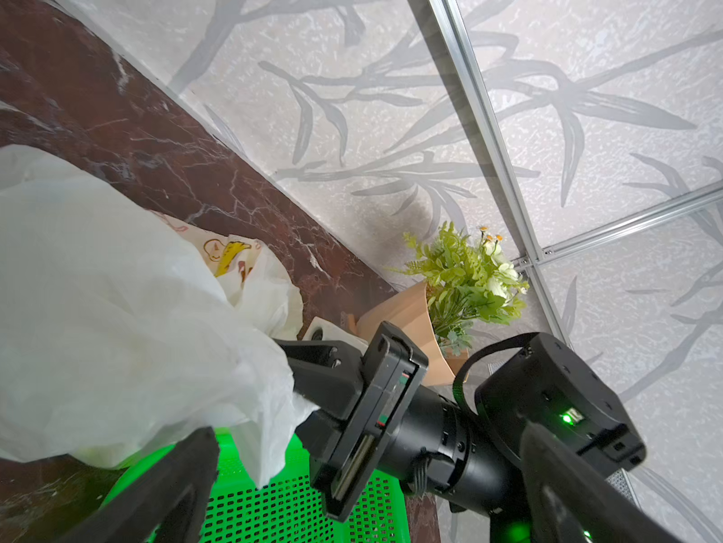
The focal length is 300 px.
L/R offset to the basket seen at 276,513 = 10.9 cm left
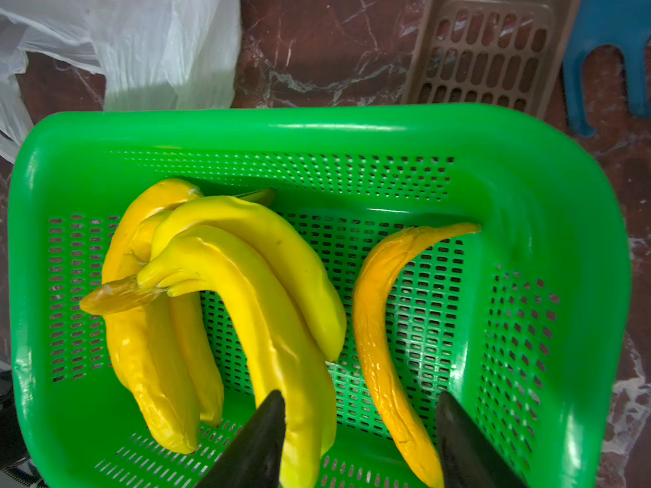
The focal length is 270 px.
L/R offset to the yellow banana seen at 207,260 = 8.7 cm left
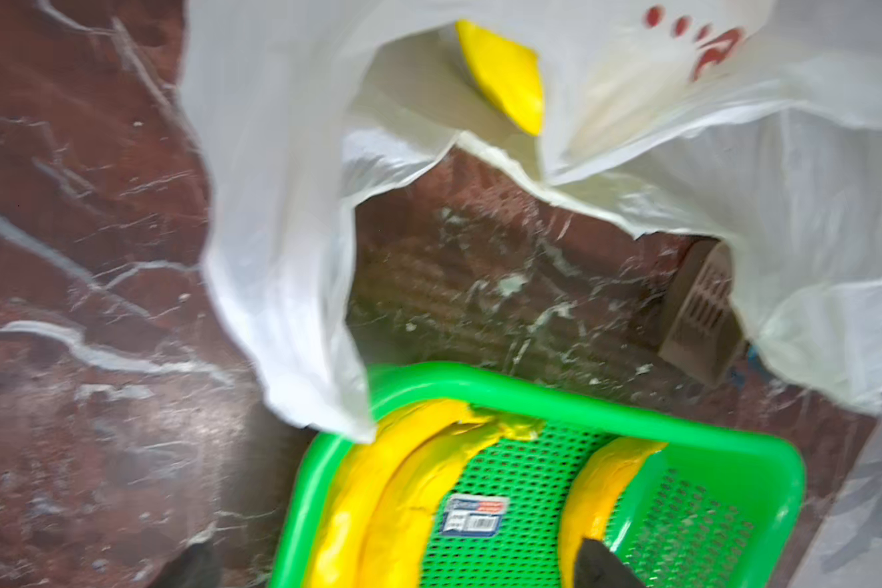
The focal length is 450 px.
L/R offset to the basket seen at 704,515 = 25.7 cm right
